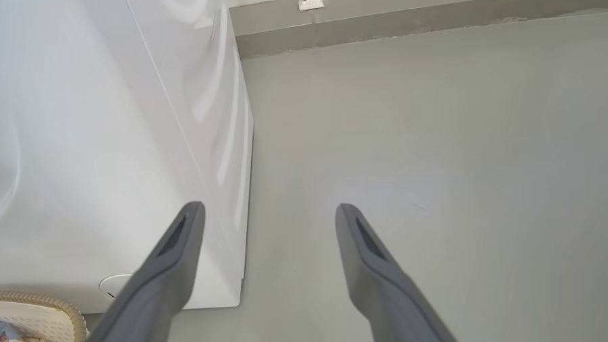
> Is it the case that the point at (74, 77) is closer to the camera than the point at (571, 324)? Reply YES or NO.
YES
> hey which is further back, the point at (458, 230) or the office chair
Not in frame
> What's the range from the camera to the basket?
33.1 centimetres
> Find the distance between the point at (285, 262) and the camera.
48.3 centimetres
